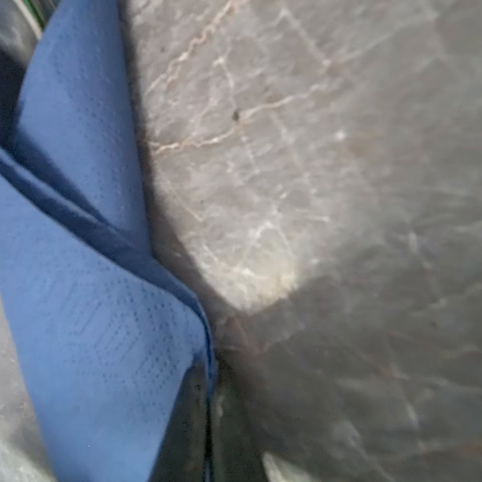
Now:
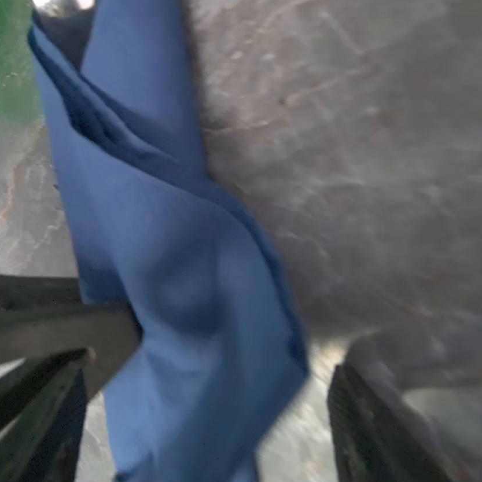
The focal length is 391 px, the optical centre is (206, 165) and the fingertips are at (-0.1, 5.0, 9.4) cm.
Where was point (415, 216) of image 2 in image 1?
[389, 265]
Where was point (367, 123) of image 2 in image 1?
[335, 151]
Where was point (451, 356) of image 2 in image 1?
[426, 425]
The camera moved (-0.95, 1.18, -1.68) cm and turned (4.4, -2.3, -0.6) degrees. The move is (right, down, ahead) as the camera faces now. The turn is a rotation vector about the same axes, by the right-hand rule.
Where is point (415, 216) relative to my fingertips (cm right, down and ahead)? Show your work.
Same point in image 1: (389, 265)
Lens distortion: small
Corrected for the turn = (389, 265) rotated by (-4.4, 2.3, 0.6) degrees = (412, 302)
Parallax in y = 302 − 216 = 86 px
Pixels from centre = 302 − 165 = 137 px
Depth = (focal length × move down − pixels from centre × move ahead) ÷ parallax = (391 × 1.18 − 137 × (-1.68)) ÷ 86 = (461.38 − (-230.16)) ÷ 86 = 691.54 ÷ 86 = 8.0 cm
Right of the camera = (x − centre x) × depth ÷ focal length = (415 − 206) × 8.0 ÷ 391 = 4.3 cm
Down from the camera = (y − centre y) × depth ÷ focal length = (216 − 165) × 8.0 ÷ 391 = 1.0 cm
Offset = (right, down, depth) − fingertips = (4.3, 1.0, 8.0) − (-0.1, 5.0, 9.4) = (4.4, -4.0, -1.4) cm
Between the fingers? no
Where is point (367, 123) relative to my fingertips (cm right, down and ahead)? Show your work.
Same point in image 1: (335, 151)
Lens distortion: small
Corrected for the turn = (335, 151) rotated by (-4.4, 2.3, 0.6) degrees = (353, 183)
Parallax in y = 183 − 123 = 60 px
Pixels from centre = 183 − 165 = 18 px
Depth = (focal length × move down − pixels from centre × move ahead) ÷ parallax = (391 × 1.18 − 18 × (-1.68)) ÷ 60 = (461.38 − (-30.24)) ÷ 60 = 491.62 ÷ 60 = 8.2 cm
Right of the camera = (x − centre x) × depth ÷ focal length = (367 − 206) × 8.2 ÷ 391 = 3.4 cm
Down from the camera = (y − centre y) × depth ÷ focal length = (123 − 165) × 8.2 ÷ 391 = -0.9 cm
Offset = (right, down, depth) − fingertips = (3.4, -0.9, 8.2) − (-0.1, 5.0, 9.4) = (3.5, -5.9, -1.2) cm
Between the fingers? no
